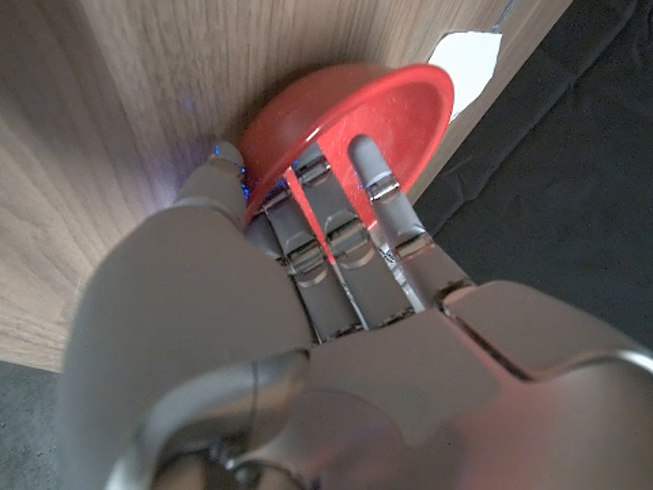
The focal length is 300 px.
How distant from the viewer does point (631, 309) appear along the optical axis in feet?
2.06

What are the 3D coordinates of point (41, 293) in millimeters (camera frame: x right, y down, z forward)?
(-146, 23, 142)

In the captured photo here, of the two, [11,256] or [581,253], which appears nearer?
[11,256]

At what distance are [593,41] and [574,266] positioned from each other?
382mm

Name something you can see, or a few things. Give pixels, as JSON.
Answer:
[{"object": "bowl", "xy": [397, 101]}]

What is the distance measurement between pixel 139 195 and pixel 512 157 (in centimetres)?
68.3

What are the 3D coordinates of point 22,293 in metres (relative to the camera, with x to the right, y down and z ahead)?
(-0.147, 0.021, 0.134)

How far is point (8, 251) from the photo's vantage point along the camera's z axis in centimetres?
11.5

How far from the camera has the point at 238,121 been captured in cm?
15.6

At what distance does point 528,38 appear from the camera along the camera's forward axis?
0.45 metres

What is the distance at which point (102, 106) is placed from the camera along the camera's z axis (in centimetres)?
10.3

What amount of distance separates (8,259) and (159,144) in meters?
0.08

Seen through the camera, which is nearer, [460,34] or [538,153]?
[460,34]

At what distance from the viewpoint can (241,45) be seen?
5.01 inches

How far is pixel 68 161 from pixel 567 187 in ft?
2.37

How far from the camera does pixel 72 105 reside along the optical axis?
9.6 cm

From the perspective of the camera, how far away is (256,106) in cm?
15.8

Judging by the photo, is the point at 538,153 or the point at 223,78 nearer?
the point at 223,78
